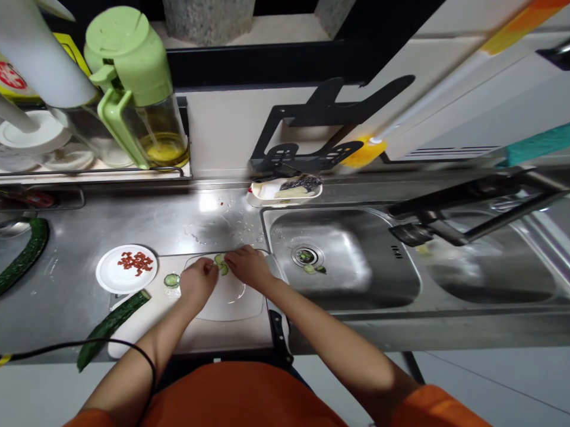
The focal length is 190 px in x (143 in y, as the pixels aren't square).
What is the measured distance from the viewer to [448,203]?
2.093 ft

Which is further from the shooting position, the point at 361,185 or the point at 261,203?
the point at 361,185

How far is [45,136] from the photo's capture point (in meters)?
0.126

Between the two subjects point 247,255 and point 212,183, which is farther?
point 212,183

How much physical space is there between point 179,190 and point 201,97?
13.06 inches

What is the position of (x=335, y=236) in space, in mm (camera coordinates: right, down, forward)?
(162, 109, 815)

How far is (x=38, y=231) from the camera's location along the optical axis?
29.3 cm

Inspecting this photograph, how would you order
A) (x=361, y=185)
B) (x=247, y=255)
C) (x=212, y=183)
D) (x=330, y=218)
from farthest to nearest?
(x=330, y=218), (x=361, y=185), (x=212, y=183), (x=247, y=255)

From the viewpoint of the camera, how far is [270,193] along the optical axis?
0.539 meters

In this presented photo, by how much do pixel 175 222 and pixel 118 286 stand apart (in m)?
0.245

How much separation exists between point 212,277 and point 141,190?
0.384m

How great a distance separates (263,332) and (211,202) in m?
0.426

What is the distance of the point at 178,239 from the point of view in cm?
44.7

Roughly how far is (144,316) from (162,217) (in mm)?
327

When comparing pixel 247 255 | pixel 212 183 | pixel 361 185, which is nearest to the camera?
pixel 247 255

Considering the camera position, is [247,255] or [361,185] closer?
[247,255]

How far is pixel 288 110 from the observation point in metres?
0.324

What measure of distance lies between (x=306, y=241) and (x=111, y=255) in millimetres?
653

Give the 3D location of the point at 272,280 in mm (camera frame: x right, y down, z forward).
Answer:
(-24, 170, 387)

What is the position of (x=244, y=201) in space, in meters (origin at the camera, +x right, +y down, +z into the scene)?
(-0.114, -0.045, 0.563)

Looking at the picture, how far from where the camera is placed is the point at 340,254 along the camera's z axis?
31.70 inches

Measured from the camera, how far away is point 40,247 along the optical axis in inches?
11.45

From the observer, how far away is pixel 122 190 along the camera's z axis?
1.426 ft
